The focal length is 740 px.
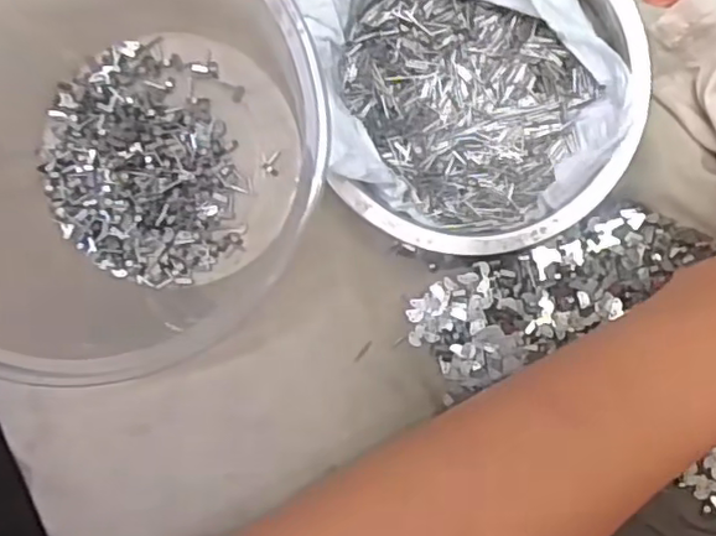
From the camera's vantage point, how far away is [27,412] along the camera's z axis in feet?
1.022

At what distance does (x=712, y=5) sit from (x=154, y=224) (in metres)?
0.218

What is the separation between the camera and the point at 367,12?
28.4cm

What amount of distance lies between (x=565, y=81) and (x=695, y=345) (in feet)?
0.457

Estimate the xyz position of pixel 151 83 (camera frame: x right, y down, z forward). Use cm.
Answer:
(-7.6, -7.0, 29.8)

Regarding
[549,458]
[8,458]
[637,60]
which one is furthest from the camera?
[8,458]

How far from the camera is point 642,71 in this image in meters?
0.250

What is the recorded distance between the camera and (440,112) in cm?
28.4

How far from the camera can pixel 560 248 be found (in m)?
0.272

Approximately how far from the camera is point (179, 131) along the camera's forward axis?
297 mm

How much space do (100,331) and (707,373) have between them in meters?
0.215

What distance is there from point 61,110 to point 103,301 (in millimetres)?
74

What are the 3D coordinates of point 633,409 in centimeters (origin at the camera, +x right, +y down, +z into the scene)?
(6.5, 3.3, 16.7)

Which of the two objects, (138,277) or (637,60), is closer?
(637,60)

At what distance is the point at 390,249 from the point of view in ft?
0.943

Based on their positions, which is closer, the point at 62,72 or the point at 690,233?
the point at 690,233

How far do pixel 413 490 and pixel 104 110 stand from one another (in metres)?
0.190

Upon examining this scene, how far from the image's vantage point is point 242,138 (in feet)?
0.985

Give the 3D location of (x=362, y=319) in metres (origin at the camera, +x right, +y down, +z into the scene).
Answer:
(0.003, 0.020, 0.284)

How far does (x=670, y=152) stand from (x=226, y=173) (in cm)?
16.9

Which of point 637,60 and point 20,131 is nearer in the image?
point 637,60

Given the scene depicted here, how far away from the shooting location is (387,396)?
0.282 metres

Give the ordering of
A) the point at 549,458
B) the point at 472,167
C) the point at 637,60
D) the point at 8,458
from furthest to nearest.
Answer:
the point at 8,458 > the point at 472,167 > the point at 637,60 > the point at 549,458
